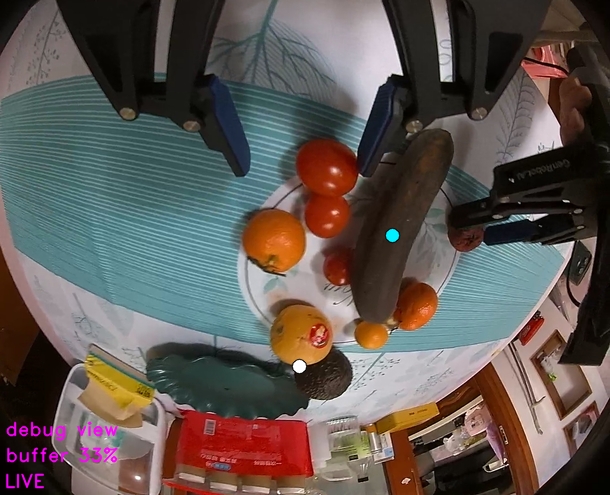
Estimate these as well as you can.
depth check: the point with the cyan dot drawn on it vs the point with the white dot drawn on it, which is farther The point with the white dot drawn on it
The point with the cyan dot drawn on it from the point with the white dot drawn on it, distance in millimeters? 169mm
